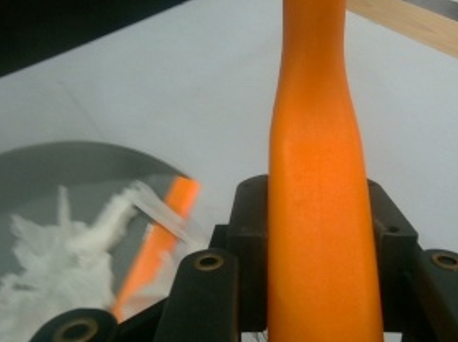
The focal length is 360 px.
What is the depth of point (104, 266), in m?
0.223
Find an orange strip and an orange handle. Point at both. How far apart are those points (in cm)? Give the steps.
Orange strip: at (161, 240), depth ≈ 23.3 cm
Orange handle: at (324, 308), depth ≈ 6.8 cm
Offset across the image ≈ 8.4 cm
Depth offset = 23.3 − 6.8 = 16.5 cm
Distance = √(offset across the image² + depth offset²) = √(8.4² + 16.5²) = 18.5 cm
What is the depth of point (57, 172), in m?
0.273
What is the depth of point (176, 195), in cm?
25.5
